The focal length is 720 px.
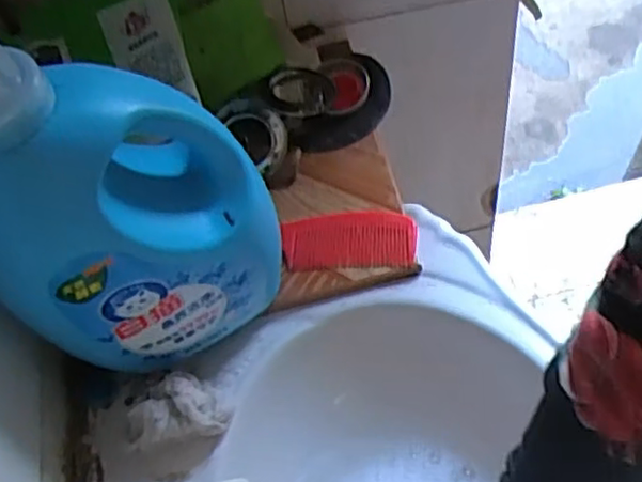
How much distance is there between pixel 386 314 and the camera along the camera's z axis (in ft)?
1.946

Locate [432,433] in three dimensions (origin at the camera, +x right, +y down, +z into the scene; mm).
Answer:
(90, 157, 573)

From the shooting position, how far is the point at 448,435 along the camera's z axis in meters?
0.571

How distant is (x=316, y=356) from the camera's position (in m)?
0.593

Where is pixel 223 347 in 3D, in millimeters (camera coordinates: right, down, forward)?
(-79, 88, 596)

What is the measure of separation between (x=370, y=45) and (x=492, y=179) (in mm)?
331

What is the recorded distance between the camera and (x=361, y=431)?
22.84 inches

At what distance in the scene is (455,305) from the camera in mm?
580

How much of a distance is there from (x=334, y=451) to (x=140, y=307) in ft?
0.654

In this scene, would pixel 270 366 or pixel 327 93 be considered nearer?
pixel 270 366

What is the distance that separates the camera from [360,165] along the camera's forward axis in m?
0.671

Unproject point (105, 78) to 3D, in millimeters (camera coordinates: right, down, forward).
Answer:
(-123, -93, 437)

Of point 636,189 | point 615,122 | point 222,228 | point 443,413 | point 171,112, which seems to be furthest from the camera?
point 615,122

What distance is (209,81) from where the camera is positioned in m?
0.693

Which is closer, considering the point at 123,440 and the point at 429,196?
the point at 123,440

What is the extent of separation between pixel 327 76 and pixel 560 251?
36.15 inches

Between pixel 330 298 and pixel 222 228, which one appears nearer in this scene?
pixel 222 228

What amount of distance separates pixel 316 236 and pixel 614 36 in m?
1.658

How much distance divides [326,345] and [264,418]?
7.7cm

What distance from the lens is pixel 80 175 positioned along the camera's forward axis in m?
0.414

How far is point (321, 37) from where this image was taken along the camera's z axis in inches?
30.31

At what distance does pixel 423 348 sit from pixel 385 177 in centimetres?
16.0

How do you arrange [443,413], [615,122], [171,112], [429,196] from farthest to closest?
1. [615,122]
2. [429,196]
3. [443,413]
4. [171,112]
